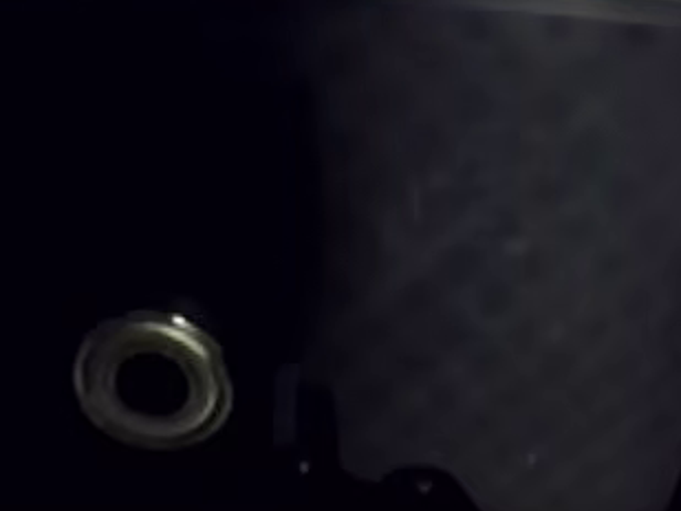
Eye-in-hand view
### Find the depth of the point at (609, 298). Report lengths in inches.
7.0in.

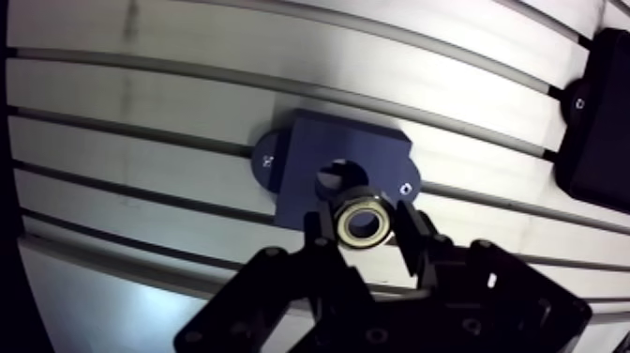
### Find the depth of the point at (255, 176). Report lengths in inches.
9.5in.

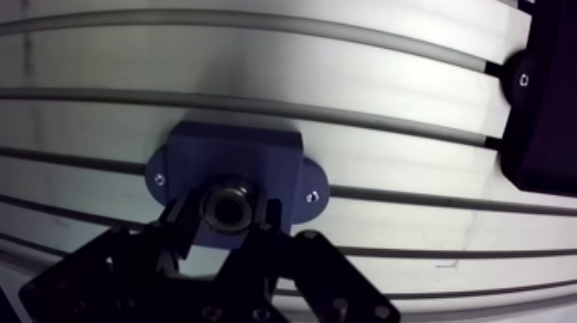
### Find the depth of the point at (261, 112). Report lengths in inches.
7.7in.

